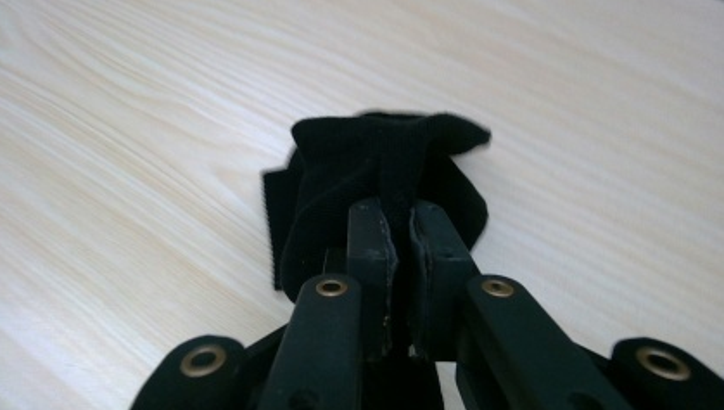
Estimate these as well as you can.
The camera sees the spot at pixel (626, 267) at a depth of 21.9 cm.
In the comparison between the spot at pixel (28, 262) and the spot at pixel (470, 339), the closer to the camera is the spot at pixel (470, 339).
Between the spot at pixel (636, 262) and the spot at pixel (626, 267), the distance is 0.8 cm.
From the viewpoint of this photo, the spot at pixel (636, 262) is 22.0 cm away.
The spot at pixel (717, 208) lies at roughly 23.6 cm from the camera.
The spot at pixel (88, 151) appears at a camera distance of 24.4 cm.
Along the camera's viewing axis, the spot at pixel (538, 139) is 25.5 cm out.
